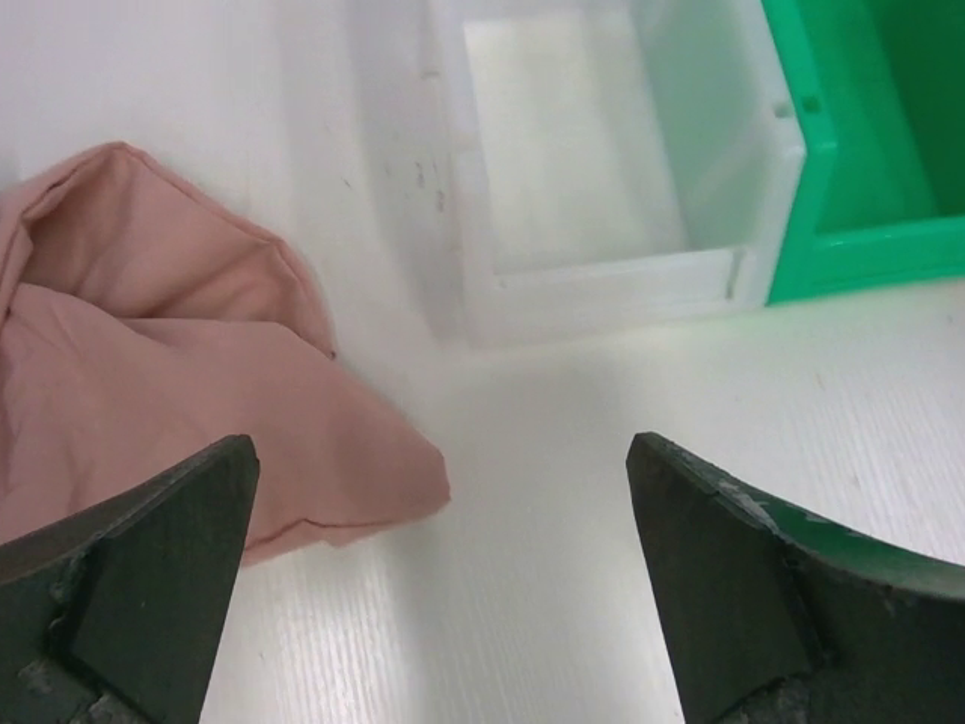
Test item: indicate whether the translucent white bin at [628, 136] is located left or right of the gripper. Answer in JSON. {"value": "right"}
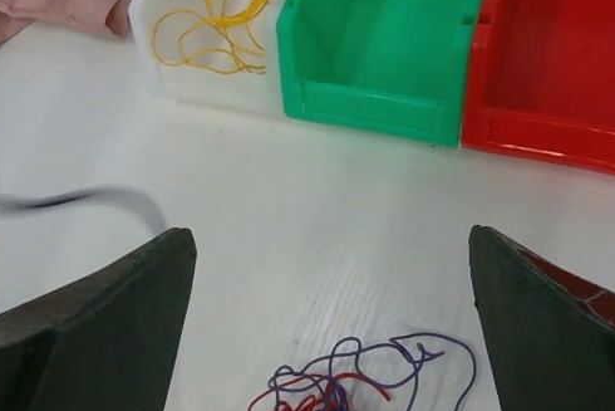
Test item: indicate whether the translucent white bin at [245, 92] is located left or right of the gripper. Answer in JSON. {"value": "left"}
